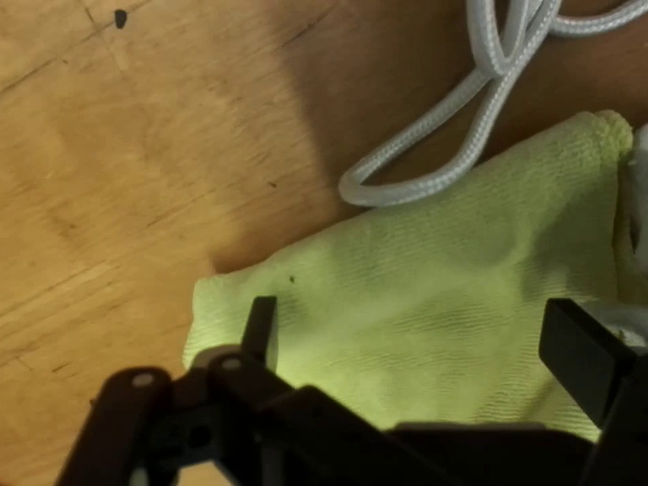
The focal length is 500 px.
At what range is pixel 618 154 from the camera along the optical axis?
163mm

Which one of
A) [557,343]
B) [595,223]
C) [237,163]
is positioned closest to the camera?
[557,343]

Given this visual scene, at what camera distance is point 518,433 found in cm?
9.5

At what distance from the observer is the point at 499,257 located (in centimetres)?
17.7

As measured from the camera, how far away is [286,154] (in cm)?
19.5

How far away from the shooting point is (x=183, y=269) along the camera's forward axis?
0.720ft

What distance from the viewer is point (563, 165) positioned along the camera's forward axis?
164mm

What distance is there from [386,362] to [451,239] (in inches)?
2.46

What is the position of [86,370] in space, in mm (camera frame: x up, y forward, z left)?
(-64, 248, 120)

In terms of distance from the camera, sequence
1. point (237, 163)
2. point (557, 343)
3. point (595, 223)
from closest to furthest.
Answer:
point (557, 343) → point (595, 223) → point (237, 163)

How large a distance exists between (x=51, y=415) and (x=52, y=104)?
0.165 m

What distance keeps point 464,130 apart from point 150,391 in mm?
139

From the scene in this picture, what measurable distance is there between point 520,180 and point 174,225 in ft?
0.453

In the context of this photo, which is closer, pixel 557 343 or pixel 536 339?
pixel 557 343

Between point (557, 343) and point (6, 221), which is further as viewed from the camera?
point (6, 221)

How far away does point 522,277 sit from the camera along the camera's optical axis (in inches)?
7.29

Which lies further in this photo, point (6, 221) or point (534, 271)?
point (6, 221)

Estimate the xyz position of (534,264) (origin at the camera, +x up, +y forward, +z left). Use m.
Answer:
(-0.008, 0.182, -0.077)

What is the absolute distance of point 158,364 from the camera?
242mm

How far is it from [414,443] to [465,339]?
113 mm

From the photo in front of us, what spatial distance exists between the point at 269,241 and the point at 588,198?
121 millimetres

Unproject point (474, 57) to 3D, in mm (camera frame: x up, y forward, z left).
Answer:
(60, 162, -49)

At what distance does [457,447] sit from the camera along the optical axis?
90 mm
